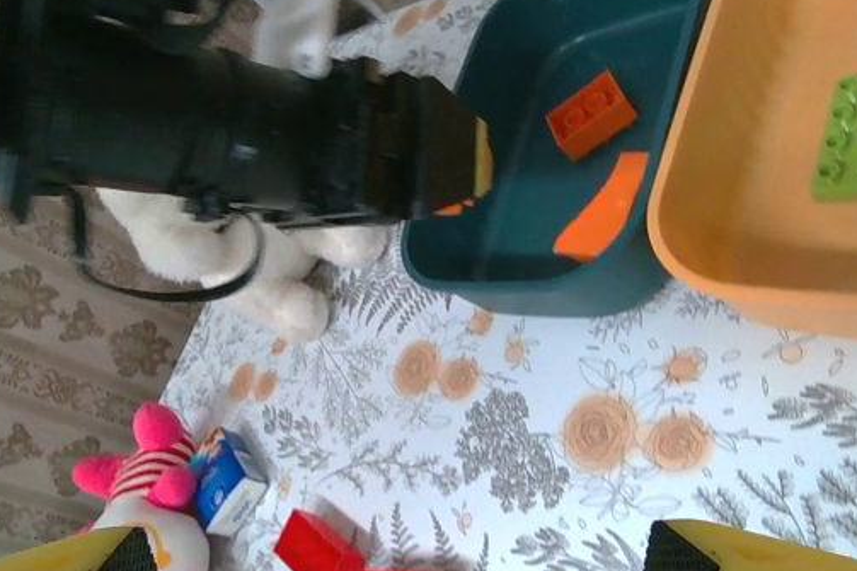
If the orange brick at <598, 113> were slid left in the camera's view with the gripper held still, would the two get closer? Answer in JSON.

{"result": "yes"}

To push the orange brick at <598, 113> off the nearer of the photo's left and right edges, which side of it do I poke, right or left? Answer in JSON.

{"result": "left"}

